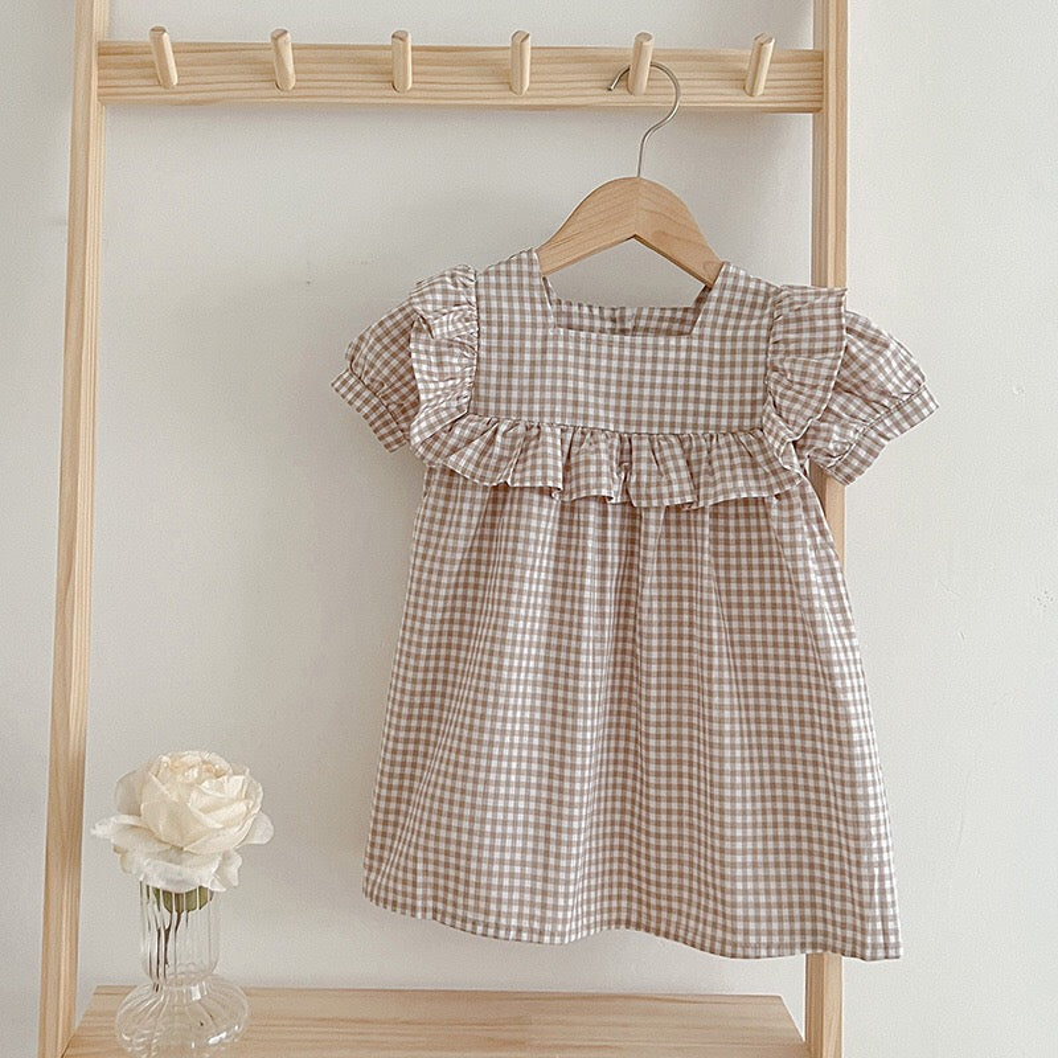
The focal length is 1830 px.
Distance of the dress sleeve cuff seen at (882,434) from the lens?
1269 millimeters

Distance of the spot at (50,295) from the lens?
1368 millimeters

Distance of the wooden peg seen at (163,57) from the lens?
1297 millimeters

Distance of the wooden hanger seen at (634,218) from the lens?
1288 millimeters

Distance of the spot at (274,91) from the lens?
1316 millimeters

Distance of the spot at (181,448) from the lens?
1366 millimeters

